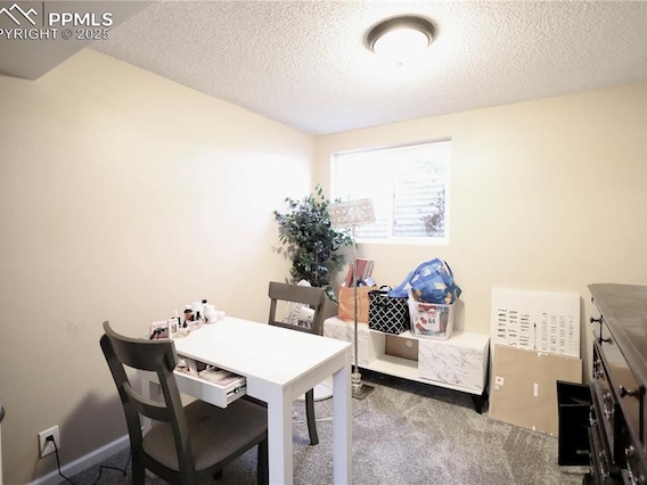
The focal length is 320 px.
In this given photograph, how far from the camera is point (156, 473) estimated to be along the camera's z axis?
129 cm

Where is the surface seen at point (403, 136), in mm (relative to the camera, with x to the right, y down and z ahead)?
(750, -988, 2945)

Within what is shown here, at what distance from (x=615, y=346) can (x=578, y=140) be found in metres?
1.86

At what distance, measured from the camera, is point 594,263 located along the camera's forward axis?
2.22m

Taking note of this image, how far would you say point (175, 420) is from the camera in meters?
1.17

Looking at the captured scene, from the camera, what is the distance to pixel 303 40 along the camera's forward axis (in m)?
1.67

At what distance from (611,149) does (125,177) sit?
3200 mm

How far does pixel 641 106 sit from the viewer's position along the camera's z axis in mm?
2051

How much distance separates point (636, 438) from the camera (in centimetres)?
77

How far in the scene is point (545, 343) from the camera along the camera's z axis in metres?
2.30

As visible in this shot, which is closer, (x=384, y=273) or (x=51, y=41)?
(x=51, y=41)

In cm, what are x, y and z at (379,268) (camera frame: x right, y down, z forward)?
(56, 25, 313)

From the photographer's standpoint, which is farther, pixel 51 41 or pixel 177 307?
pixel 177 307

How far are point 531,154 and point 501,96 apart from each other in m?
0.50

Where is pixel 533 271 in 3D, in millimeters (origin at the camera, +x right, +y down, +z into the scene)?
(1634, 226, 2423)

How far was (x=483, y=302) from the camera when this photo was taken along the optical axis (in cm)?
262

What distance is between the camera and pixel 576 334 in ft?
7.29

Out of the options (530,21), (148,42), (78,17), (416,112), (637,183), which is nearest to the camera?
(78,17)

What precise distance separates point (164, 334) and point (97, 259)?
604 mm

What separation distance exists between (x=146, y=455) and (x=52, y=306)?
0.95 meters

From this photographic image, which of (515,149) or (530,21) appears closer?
(530,21)

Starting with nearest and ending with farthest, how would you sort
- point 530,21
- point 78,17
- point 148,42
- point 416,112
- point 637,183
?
point 78,17 < point 530,21 < point 148,42 < point 637,183 < point 416,112

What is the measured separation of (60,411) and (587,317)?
11.0ft
